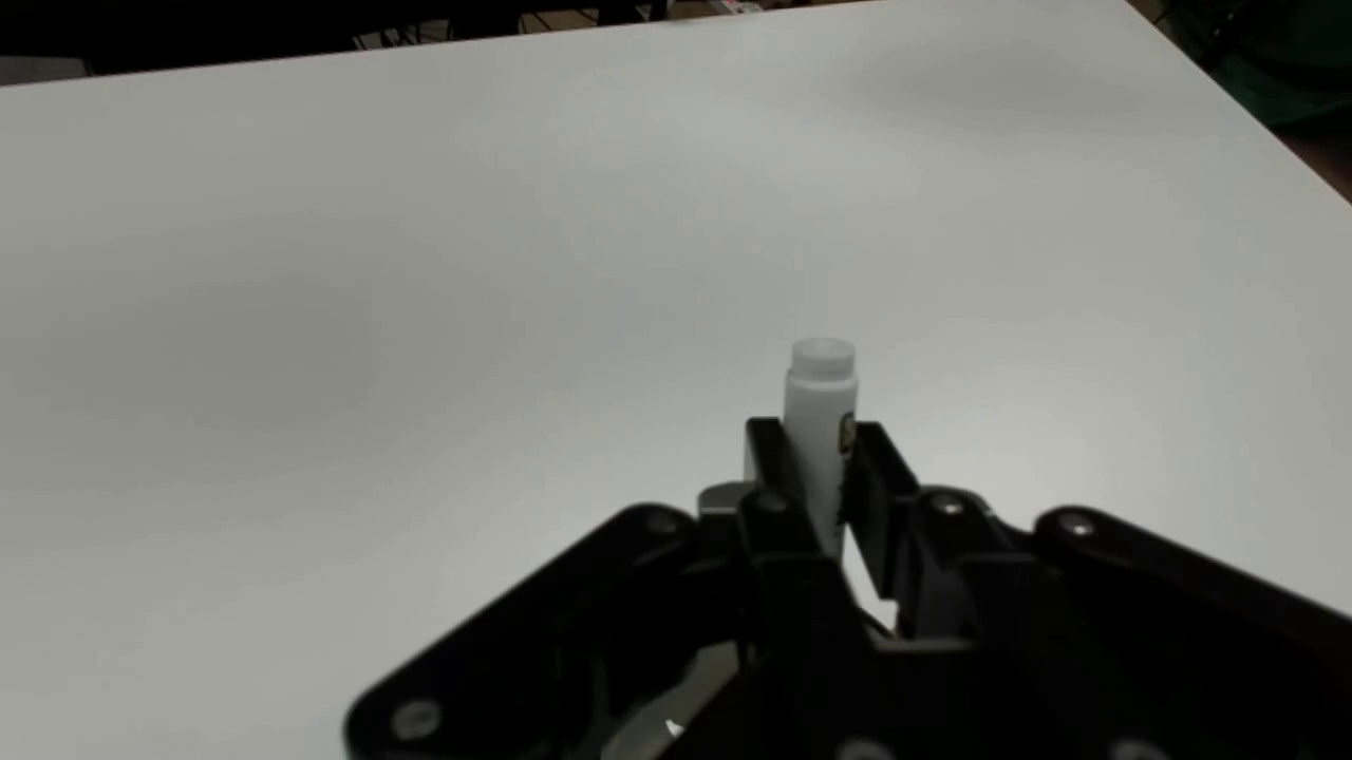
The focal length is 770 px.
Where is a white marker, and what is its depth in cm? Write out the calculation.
Location: (824, 383)
Opposite edges: (790, 444), (851, 449)
Span in the image = √((851 − 790)² + (449 − 444)²) = 61 px
Real span ≈ 1.2 cm
Distance from the camera = focal length × real span ÷ span in the image = 770 × 1.2 ÷ 61 = 15.1 cm
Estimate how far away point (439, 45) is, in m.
0.432
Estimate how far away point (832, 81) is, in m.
0.493
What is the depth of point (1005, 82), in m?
0.538
